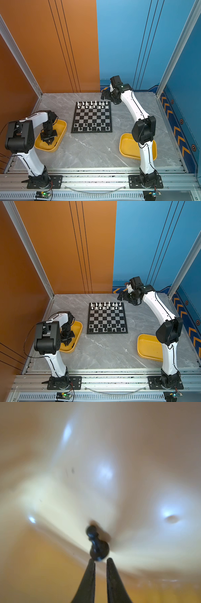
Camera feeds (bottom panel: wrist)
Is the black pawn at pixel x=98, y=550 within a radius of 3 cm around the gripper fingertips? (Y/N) Y
